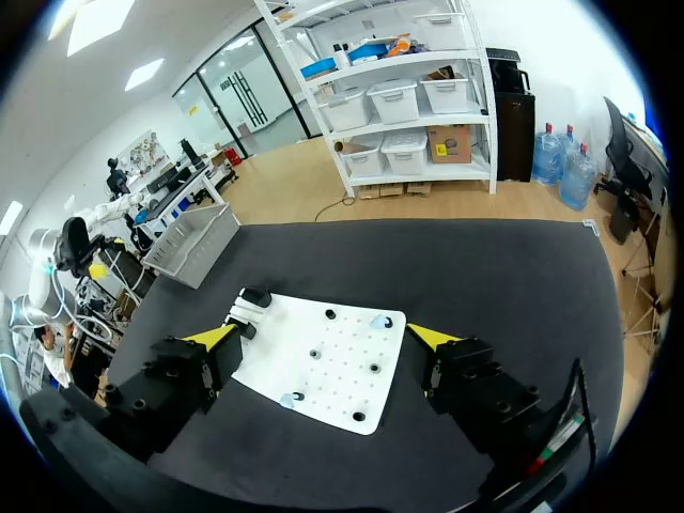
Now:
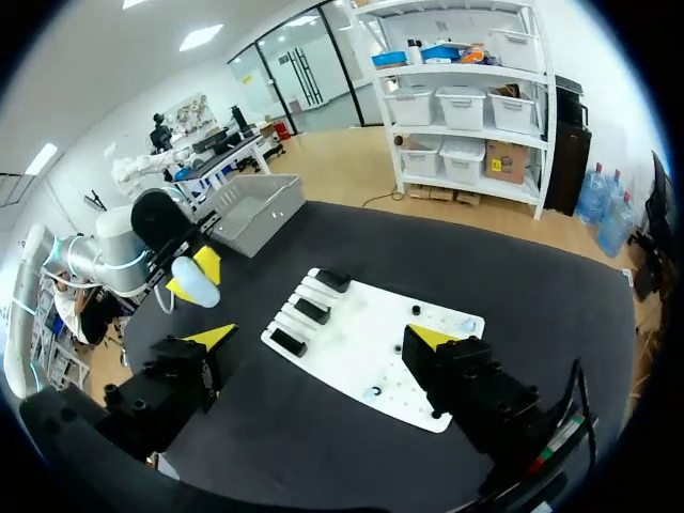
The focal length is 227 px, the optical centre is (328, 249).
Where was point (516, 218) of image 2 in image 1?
[471, 197]
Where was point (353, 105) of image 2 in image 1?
[297, 119]
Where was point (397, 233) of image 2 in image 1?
[316, 241]
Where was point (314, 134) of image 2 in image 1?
[264, 154]
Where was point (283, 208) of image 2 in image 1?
[218, 238]
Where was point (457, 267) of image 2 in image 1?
[375, 263]
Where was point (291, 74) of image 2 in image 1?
[234, 98]
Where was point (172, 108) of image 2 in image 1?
[125, 150]
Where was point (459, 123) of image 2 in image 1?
[394, 117]
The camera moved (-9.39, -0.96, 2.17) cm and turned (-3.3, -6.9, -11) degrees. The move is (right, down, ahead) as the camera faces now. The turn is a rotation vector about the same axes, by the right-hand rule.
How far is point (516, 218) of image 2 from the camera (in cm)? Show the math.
Same point in image 1: (471, 197)
Lens distortion: too large to triangulate
Depth by eye ≈ 116.6 cm
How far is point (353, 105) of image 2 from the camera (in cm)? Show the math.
Same point in image 1: (297, 119)
Lens distortion: too large to triangulate
Depth by eye ≈ 312.1 cm
